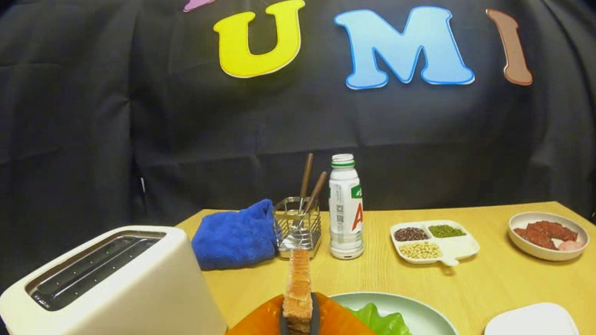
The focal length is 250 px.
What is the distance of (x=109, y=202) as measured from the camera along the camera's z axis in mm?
737

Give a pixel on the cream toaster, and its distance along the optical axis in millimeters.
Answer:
[110, 306], 101 millimeters

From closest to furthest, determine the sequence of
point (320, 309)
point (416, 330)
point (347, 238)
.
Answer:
1. point (320, 309)
2. point (416, 330)
3. point (347, 238)

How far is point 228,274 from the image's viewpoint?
393 millimetres

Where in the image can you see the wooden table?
(519,280)

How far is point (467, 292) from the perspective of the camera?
257 mm

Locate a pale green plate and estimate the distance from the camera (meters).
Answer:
(430, 330), 0.187 meters

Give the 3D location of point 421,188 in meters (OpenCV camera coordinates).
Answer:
(0.327, 0.057, 0.610)

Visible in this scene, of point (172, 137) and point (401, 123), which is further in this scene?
point (172, 137)

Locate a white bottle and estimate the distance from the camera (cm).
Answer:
(347, 206), 40.0 cm

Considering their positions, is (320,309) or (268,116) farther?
(268,116)

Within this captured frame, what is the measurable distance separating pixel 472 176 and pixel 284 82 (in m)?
0.595

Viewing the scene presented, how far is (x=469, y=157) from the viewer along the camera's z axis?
1.842ft

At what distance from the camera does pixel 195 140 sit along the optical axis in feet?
2.552

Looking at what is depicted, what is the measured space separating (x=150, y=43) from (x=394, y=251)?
1.153m

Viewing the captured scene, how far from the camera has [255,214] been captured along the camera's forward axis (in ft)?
1.618

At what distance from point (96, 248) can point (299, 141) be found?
1.882ft

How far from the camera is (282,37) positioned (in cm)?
66.1

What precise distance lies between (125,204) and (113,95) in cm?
49.9

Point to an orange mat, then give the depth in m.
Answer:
[345, 334], 0.082 m

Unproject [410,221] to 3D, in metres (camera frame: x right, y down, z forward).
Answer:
(0.268, 0.142, 0.546)

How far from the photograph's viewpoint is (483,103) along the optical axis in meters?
0.522

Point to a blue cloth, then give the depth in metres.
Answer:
(236, 235), 0.430 metres
